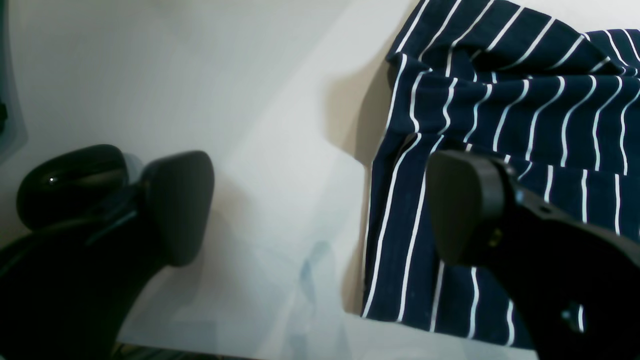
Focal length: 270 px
Checking the point at (377, 252) against the point at (318, 31), the one with less depth is the point at (377, 252).
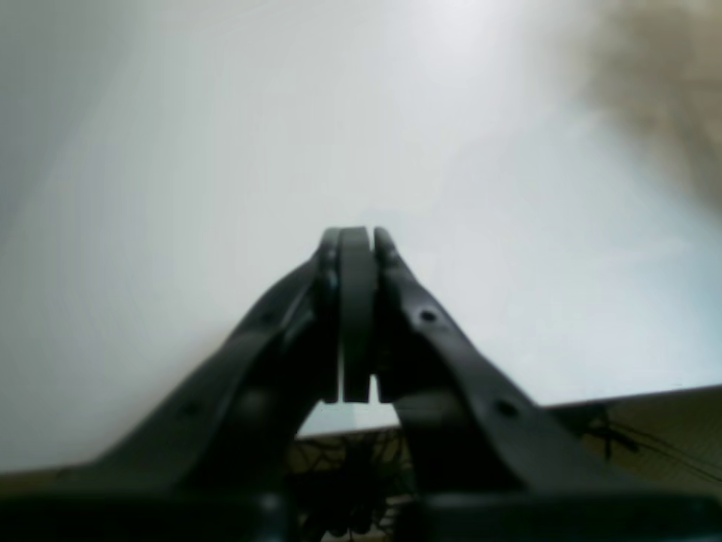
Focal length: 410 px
Checking the point at (207, 287) against the point at (186, 48), the one with less depth is the point at (207, 287).
